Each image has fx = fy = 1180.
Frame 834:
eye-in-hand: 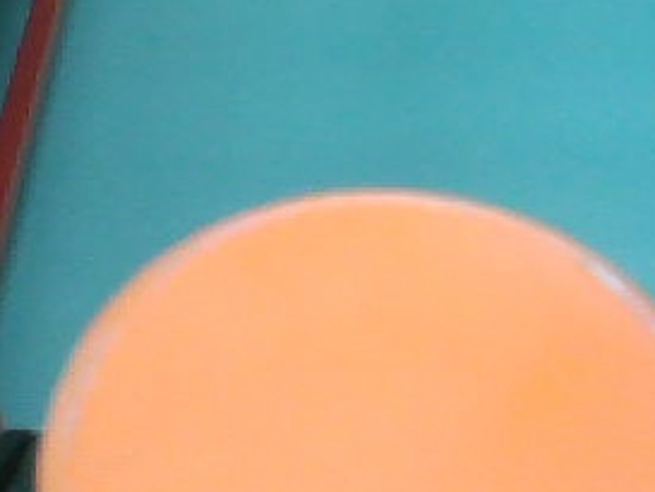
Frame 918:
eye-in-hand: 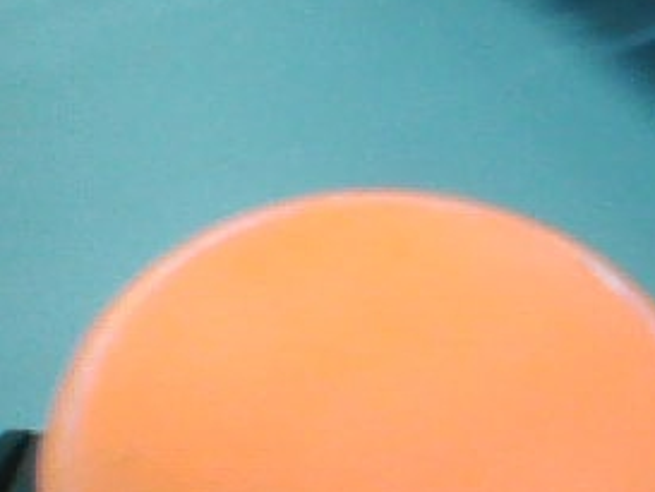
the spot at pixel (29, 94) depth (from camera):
6.2 feet
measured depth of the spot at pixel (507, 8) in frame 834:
6.5 feet
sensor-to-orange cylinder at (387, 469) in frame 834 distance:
0.3 feet
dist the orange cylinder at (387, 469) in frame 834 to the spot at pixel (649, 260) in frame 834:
5.1 feet
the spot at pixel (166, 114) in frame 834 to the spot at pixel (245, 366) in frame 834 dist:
5.7 feet
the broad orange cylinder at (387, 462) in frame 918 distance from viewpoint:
0.3 feet
